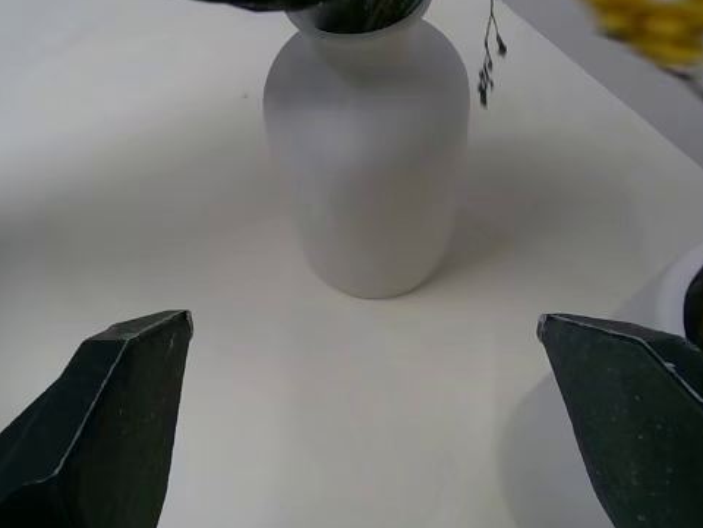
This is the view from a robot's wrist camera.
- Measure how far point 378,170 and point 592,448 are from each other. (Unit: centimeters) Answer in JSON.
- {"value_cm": 13.8}
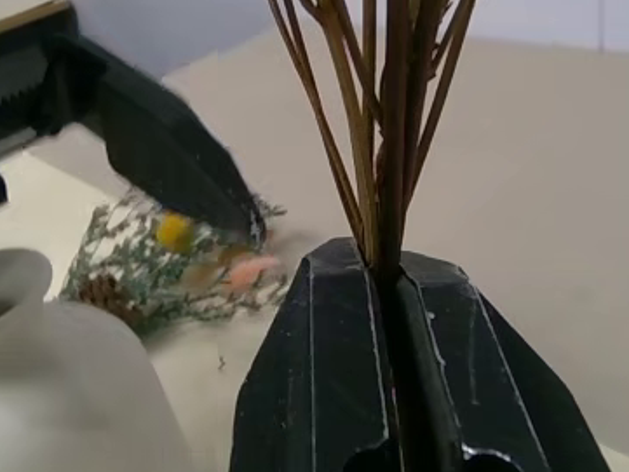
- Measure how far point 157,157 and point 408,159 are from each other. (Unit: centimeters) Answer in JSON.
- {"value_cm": 8.8}
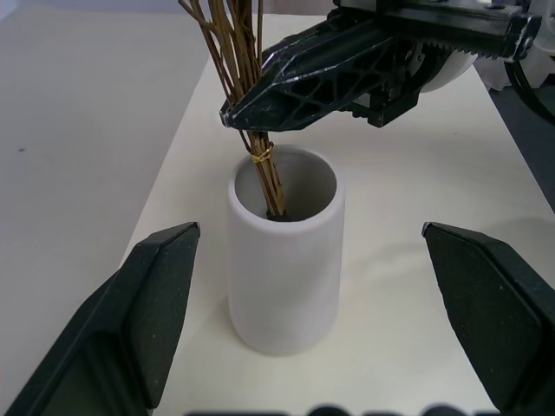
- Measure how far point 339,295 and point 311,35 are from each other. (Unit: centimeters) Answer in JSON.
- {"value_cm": 19.4}
